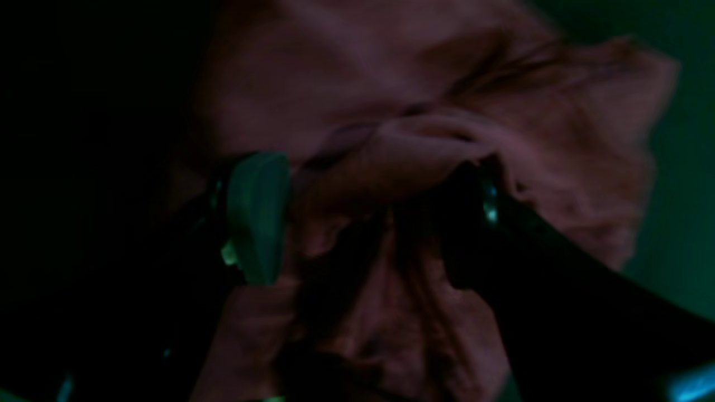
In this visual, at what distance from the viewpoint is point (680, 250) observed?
24.1 centimetres

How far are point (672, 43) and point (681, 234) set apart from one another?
14.8cm

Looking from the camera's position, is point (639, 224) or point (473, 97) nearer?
point (473, 97)

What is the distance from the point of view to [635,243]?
0.220 m

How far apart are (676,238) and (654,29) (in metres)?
0.162

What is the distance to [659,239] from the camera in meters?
0.227

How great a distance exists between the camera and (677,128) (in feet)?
0.649

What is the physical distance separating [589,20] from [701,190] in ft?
0.586

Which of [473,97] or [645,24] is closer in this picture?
[473,97]

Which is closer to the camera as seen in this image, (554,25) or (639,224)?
(554,25)

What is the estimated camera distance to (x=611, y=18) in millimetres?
158

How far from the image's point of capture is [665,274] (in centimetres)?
24.5

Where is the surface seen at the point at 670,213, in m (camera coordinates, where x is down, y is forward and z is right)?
(0.008, 0.222, 0.229)

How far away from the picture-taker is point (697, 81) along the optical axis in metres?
0.191

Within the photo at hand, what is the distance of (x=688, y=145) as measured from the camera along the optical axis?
206 millimetres

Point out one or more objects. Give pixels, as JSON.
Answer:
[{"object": "T-shirt", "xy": [414, 151]}]

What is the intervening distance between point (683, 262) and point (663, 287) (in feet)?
0.084

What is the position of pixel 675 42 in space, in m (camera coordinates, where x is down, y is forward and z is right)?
(-0.094, 0.176, 0.187)
